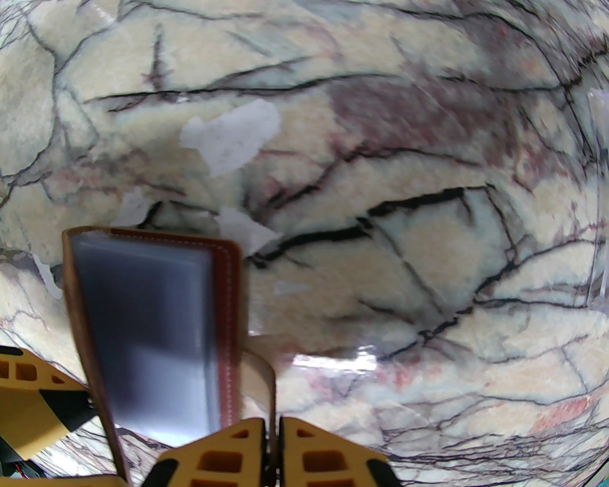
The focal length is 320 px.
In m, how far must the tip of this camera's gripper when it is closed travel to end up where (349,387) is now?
0.040

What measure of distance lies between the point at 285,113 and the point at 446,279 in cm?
8.2

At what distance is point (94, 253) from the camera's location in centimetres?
10.8

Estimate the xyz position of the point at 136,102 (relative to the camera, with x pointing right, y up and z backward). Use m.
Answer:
(-0.055, 0.057, -0.108)

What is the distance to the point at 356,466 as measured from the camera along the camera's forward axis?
56 mm

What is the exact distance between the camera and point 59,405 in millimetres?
89

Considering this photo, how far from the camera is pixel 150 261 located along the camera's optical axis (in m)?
0.104

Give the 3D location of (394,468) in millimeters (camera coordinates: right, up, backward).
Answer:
(62, -116, -124)

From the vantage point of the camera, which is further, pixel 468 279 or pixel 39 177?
pixel 39 177

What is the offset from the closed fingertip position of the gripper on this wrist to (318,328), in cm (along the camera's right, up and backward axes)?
(1.4, 1.9, -2.5)

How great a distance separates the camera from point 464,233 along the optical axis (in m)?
0.098

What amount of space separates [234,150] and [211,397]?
0.092 m

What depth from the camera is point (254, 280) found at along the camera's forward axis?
11.5 cm

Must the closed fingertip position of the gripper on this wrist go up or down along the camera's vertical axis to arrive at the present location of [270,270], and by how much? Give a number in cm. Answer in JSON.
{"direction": "up", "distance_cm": 4.0}

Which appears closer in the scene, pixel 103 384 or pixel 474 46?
pixel 474 46

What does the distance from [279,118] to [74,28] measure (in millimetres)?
124

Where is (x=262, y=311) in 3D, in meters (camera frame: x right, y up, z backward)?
(-0.005, -0.024, -0.117)

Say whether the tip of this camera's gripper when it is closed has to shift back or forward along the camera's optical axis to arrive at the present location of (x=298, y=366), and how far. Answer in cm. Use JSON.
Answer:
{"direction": "forward", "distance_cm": 3.0}

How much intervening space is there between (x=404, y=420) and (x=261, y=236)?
0.103 m

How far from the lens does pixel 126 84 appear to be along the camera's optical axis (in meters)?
0.107

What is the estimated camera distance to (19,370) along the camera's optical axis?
0.087 meters

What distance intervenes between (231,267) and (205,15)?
98 mm

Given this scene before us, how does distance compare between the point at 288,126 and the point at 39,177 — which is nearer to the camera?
the point at 288,126

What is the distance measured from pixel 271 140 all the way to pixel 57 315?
14.3cm

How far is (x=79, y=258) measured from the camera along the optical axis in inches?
4.34
